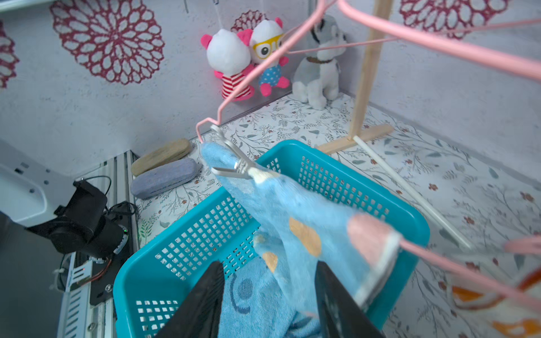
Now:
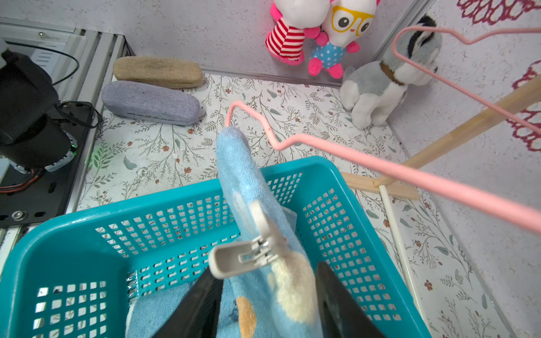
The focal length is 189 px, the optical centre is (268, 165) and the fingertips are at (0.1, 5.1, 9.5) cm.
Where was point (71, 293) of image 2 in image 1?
[156, 305]
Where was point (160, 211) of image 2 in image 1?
[190, 228]
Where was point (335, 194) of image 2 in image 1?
[307, 159]
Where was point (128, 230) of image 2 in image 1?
[176, 252]
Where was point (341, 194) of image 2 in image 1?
[309, 155]
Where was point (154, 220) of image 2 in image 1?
[189, 237]
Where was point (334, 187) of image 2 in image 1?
[303, 154]
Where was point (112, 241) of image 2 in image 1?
[169, 265]
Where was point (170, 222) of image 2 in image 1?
[200, 236]
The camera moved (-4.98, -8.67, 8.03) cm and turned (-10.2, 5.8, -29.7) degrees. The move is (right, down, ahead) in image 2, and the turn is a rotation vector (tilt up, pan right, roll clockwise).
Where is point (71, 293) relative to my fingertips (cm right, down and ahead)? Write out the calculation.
In image 1: (156, 305)
Lens distortion: small
Corrected for the turn = (156, 305) rotated by (10.2, -5.8, 29.7) degrees = (92, 194)
Shift in y = 194 - 293 = -99 px
Pixels from centre = 194 - 165 = 29 px
Depth = (focal length * move down - pixels from centre * move ahead) / shift = (189 * (-8.67) - 29 * 8.03) / (-99) = (-1638.63 - 232.87) / (-99) = -1871.5 / (-99) = 18.9 cm
Right of the camera ≈ -19.7 cm
Down from the camera ≈ 12.0 cm
From the fingertips = (right, down, depth) - fingertips = (-19.7, 12.0, 18.9) - (0.1, 5.1, 9.5) = (-19.8, 6.9, 9.4) cm
Between the fingers? no
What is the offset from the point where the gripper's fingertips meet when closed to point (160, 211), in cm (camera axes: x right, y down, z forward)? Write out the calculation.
In image 1: (190, 228)
Lens distortion: small
Corrected for the turn = (190, 228) rotated by (10.2, -5.8, 29.7) degrees = (156, 144)
Shift in y = 144 - 211 = -67 px
Pixels from centre = 144 - 165 = -21 px
Depth = (focal length * move down - pixels from centre * move ahead) / shift = (189 * (-8.67) - (-21) * 8.03) / (-67) = (-1638.63 - (-168.63)) / (-67) = -1470 / (-67) = 21.9 cm
Right of the camera ≈ -12.5 cm
Down from the camera ≈ 5.0 cm
From the fingertips = (right, down, depth) - fingertips = (-12.5, 5.0, 21.9) - (0.1, 5.1, 9.5) = (-12.6, -0.1, 12.4) cm
Between the fingers? no
